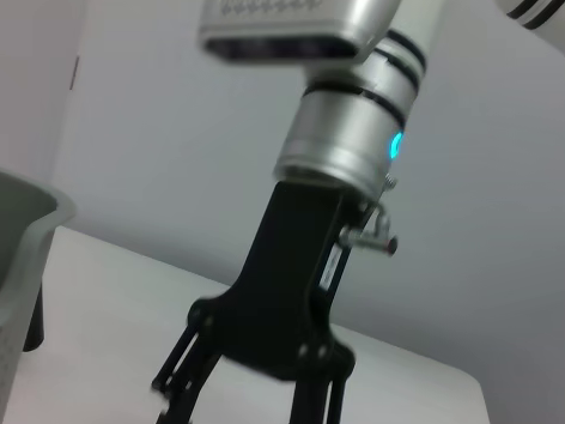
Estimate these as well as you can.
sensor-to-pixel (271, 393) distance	66cm
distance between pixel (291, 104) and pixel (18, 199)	53cm
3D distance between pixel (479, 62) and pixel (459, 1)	7cm
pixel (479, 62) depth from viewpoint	87cm
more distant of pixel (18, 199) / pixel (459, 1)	pixel (459, 1)
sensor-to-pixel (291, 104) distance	90cm
